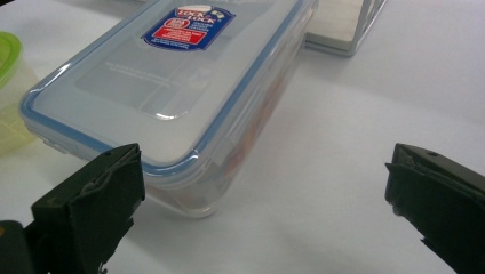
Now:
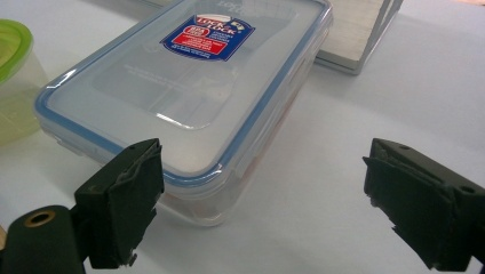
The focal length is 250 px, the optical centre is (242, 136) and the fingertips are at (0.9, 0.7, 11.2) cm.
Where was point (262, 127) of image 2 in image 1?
[240, 112]
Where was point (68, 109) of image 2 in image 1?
[53, 110]
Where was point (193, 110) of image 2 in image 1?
[173, 101]
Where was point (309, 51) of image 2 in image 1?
[291, 34]
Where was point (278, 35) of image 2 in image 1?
[259, 20]
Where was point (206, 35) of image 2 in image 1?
[186, 27]
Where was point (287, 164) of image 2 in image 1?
[279, 151]
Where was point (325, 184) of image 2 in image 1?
[320, 169]
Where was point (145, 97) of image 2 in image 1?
[127, 93]
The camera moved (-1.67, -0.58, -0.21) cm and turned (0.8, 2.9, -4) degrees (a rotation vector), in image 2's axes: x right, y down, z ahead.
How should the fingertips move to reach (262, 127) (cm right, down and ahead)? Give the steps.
Match in image 1: (240, 112)
Lens distortion: small
With the camera's turn undone = (240, 112) rotated by (-0.8, -2.9, 4) degrees = (229, 115)
Parallax in x = 229 − 262 = -33 px
Pixels from centre = 229 − 242 = -13 px
Depth = (focal length × move right − pixels from centre × move ahead) / parallax = (250 × (-1.67) − (-13) × (-0.21)) / (-33) = (-417.5 − 2.73) / (-33) = -420.23 / (-33) = 12.7 cm
Right of the camera = (x − centre x) × depth / focal length = (262 − 242) × 12.7 / 250 = 1.0 cm
Down from the camera = (y − centre y) × depth / focal length = (127 − 136) × 12.7 / 250 = -0.5 cm
Offset = (right, down, depth) − fingertips = (1.0, -0.5, 12.7) − (0.9, 0.7, 11.2) = (0.1, -1.2, 1.5) cm
Is that point where the fingertips would close? no
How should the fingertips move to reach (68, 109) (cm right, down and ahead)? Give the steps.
Match in image 1: (53, 110)
Lens distortion: small
With the camera's turn undone = (53, 110) rotated by (-0.8, -2.9, 4) degrees = (35, 98)
Parallax in x = 35 − 68 = -33 px
Pixels from centre = 35 − 242 = -207 px
Depth = (focal length × move right − pixels from centre × move ahead) / parallax = (250 × (-1.67) − (-207) × (-0.21)) / (-33) = (-417.5 − 43.47) / (-33) = -460.97 / (-33) = 14.0 cm
Right of the camera ≈ -9.9 cm
Down from the camera ≈ -1.6 cm
Offset = (right, down, depth) − fingertips = (-9.9, -1.6, 14.0) − (0.9, 0.7, 11.2) = (-10.8, -2.3, 2.8) cm
Is that point where the fingertips would close? no
